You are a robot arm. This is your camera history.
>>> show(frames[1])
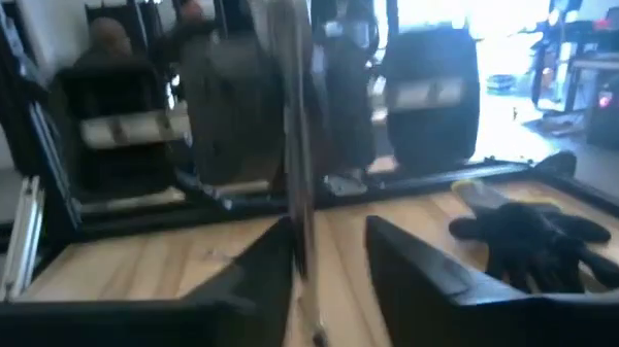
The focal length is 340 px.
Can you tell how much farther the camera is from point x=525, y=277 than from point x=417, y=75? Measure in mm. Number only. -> 166
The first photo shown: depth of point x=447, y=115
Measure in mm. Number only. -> 161
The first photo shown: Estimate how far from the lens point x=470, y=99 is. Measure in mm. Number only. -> 157
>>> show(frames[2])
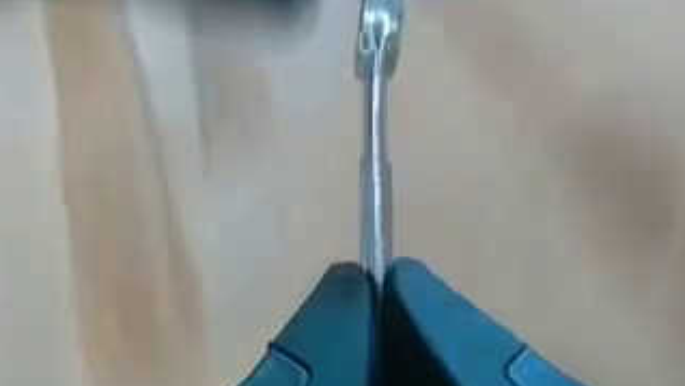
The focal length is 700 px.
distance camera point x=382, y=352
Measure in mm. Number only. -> 91
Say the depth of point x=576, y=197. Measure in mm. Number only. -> 139
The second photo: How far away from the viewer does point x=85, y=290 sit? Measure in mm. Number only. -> 193
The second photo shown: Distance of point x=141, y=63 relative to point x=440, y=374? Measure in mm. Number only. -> 180
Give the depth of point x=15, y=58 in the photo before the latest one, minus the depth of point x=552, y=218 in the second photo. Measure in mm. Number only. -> 262
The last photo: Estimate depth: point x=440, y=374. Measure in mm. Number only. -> 72
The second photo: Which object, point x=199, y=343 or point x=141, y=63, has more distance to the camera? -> point x=141, y=63
